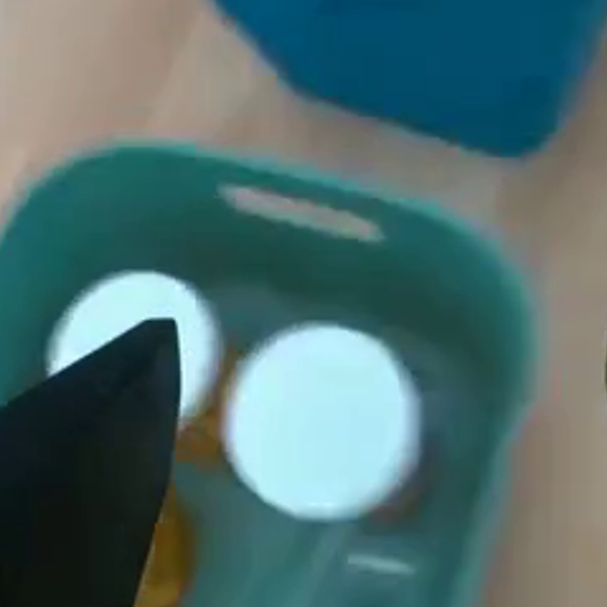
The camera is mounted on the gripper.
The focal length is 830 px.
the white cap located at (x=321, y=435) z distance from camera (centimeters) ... 19
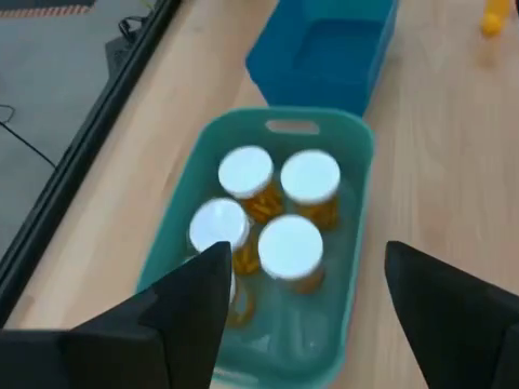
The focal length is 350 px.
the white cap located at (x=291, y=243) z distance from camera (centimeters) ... 24
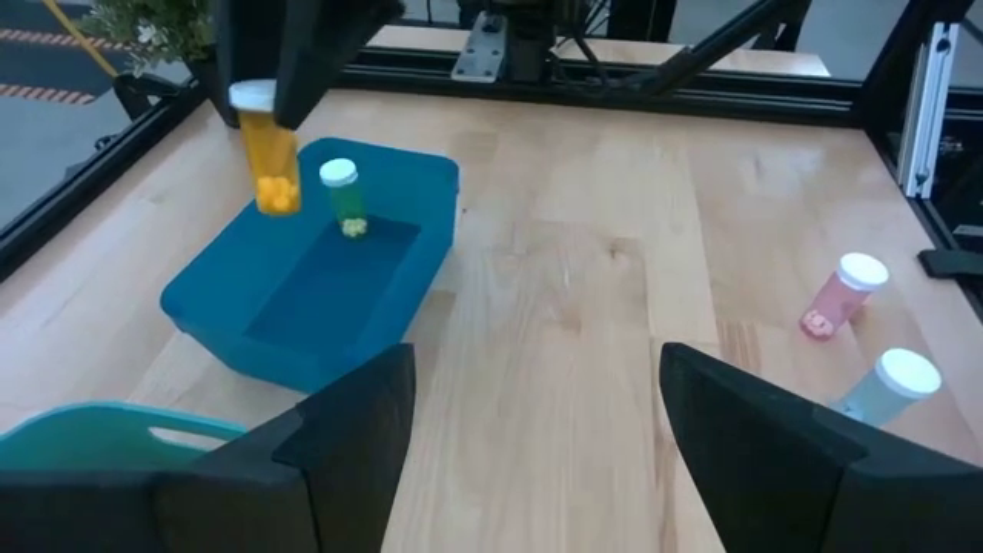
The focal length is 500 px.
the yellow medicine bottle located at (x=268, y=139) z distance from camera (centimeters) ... 23
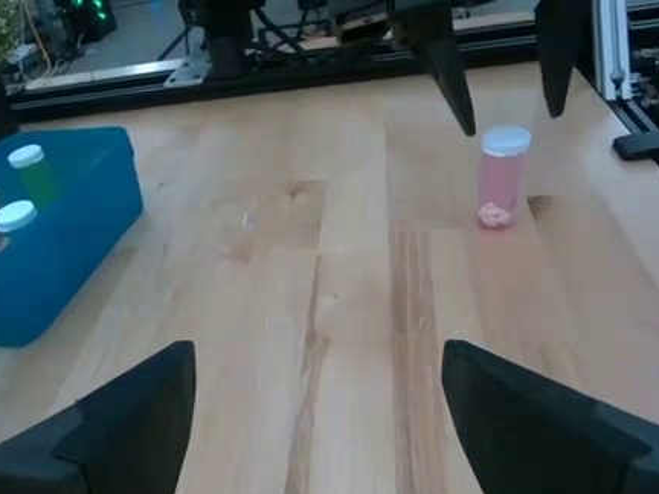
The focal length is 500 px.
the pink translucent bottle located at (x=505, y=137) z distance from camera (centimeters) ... 29
